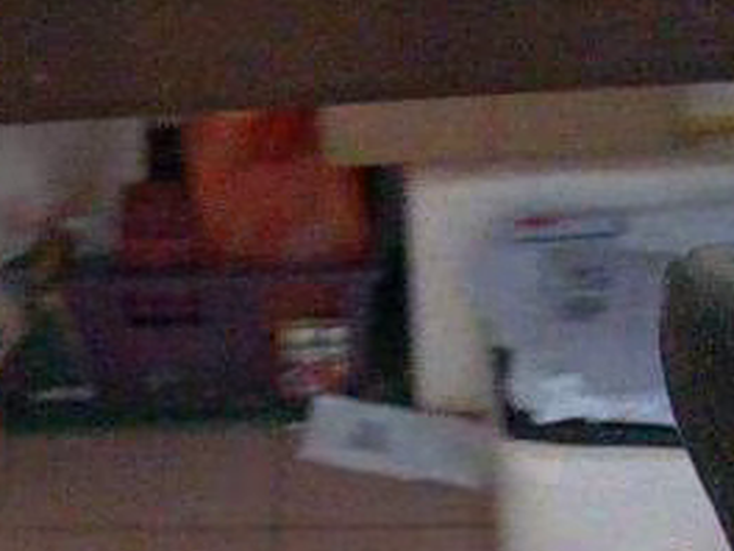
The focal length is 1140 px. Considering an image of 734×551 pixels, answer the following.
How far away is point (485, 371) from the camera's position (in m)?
1.111

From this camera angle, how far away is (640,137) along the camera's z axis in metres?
0.975

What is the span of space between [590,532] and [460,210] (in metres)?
0.282

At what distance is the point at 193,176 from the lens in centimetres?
106.0

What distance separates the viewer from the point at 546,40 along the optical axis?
0.412m

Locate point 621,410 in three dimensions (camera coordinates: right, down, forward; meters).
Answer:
(0.178, 0.095, 0.836)

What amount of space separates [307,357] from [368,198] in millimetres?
185

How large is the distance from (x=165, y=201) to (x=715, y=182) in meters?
0.494

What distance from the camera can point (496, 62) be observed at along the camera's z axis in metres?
0.419

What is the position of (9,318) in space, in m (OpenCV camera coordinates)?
(-0.325, 0.040, 1.005)

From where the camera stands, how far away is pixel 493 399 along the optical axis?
0.877 metres

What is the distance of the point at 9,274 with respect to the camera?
3.408 ft

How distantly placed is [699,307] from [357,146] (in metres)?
0.885

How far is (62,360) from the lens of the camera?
3.716 feet

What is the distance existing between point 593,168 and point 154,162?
16.71 inches

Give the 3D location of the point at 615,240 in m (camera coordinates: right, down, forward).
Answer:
(0.200, -0.029, 0.951)

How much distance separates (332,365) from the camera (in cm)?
114.5
